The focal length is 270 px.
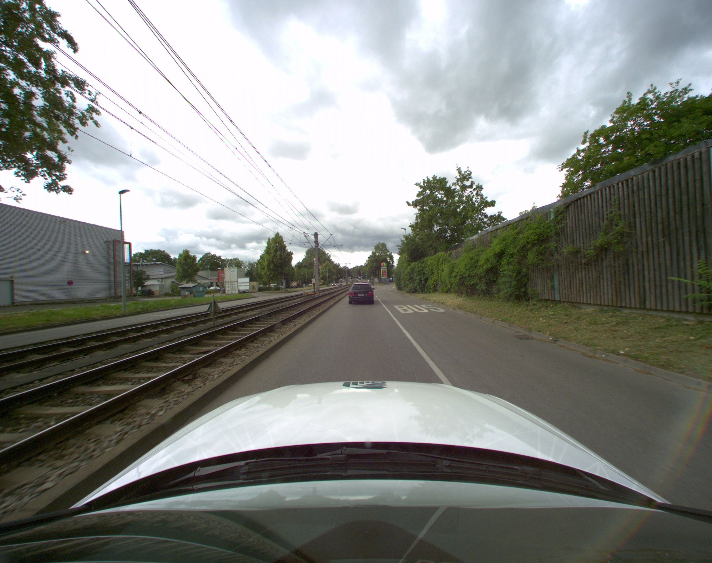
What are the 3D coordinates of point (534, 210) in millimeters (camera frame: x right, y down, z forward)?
(6469, -2559, 9936)

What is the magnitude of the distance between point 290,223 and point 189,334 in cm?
1792

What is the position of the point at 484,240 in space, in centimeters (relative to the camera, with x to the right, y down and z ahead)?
(631, -199, 1357)

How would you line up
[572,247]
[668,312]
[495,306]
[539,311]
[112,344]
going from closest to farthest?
1. [668,312]
2. [112,344]
3. [572,247]
4. [539,311]
5. [495,306]

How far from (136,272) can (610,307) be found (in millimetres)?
72715

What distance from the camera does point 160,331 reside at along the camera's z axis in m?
8.51

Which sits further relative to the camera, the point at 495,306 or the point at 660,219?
the point at 495,306

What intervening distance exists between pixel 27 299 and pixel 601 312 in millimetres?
42274

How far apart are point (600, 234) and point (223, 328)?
11772mm

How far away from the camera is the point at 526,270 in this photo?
9922 millimetres

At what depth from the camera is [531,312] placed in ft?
28.7

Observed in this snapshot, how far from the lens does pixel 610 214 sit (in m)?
6.63

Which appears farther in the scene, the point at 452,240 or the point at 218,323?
the point at 452,240

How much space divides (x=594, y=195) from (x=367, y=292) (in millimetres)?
12183

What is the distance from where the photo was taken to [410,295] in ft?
86.1

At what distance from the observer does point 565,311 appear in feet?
25.7

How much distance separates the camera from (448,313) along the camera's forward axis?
12.1 m

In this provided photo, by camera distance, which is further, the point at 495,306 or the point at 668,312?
the point at 495,306

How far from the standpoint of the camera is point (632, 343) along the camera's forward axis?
500cm

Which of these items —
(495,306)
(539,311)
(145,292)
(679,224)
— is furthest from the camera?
(145,292)

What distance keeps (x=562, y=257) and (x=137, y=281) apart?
7309 cm

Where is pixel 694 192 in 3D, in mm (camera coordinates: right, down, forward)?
(6263, -1630, 5005)

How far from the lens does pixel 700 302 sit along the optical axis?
485 centimetres
